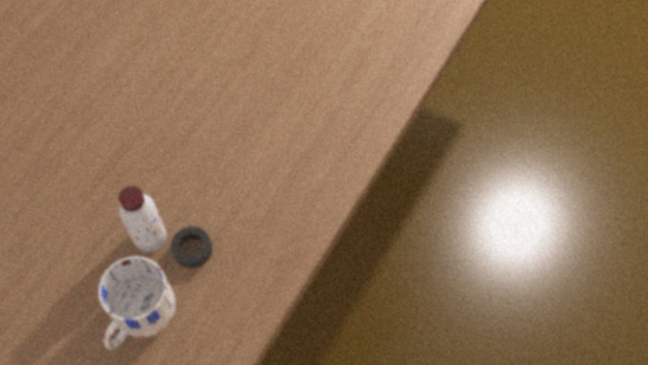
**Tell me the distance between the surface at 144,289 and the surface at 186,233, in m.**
0.090

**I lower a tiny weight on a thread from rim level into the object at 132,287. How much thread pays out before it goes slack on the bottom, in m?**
0.064

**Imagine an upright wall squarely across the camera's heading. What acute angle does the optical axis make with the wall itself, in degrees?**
28

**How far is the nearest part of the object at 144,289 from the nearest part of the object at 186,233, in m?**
0.031

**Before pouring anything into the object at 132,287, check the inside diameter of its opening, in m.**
0.079

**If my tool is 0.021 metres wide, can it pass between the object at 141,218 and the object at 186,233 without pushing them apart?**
nope

